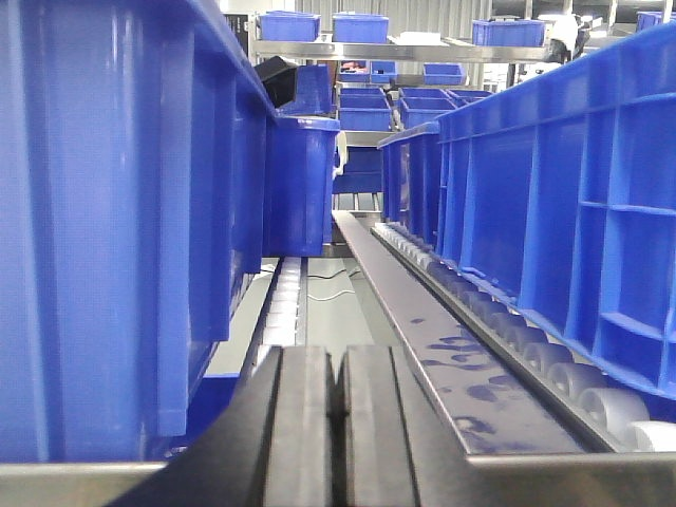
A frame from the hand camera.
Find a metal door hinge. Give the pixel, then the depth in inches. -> Not in the image.
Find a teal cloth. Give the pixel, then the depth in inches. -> Not in view.
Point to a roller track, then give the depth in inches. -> 592,397, 10.2 inches
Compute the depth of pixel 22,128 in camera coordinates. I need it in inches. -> 6.3 inches.
